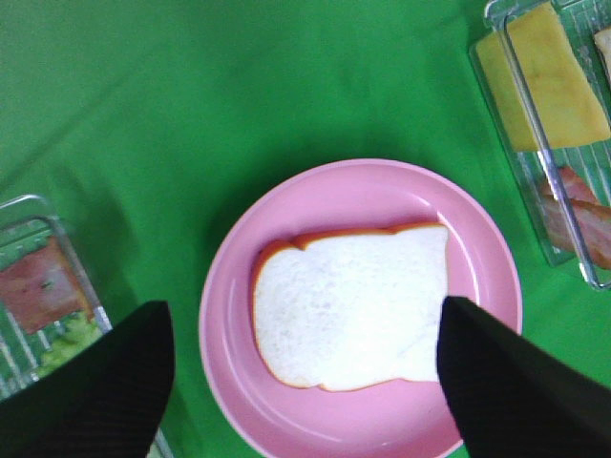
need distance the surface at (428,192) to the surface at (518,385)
approx 9.2 inches

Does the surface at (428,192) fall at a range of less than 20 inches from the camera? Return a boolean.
true

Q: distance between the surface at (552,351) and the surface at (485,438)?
About 12.1 inches apart.

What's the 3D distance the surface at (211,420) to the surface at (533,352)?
Around 10.6 inches, point to point.

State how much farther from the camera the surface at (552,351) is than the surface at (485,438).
10.3 inches, approximately.

